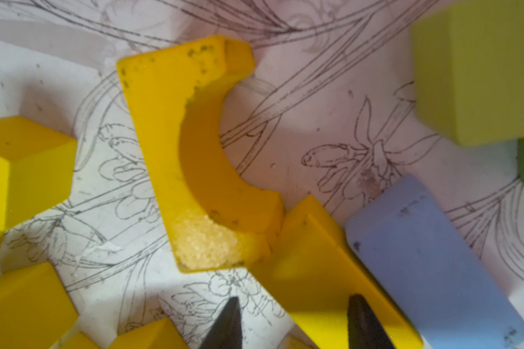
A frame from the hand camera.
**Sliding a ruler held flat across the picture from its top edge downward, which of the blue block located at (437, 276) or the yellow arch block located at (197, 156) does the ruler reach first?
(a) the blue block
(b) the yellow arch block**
b

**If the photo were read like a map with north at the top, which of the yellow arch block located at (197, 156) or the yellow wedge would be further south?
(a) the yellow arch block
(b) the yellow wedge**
b

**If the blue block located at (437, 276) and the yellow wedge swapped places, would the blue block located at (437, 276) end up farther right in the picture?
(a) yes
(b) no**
b

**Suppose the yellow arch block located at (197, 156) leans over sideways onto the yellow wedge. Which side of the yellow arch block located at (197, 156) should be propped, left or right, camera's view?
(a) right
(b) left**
a

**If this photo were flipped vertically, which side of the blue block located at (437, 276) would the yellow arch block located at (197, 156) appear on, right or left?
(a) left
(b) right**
a

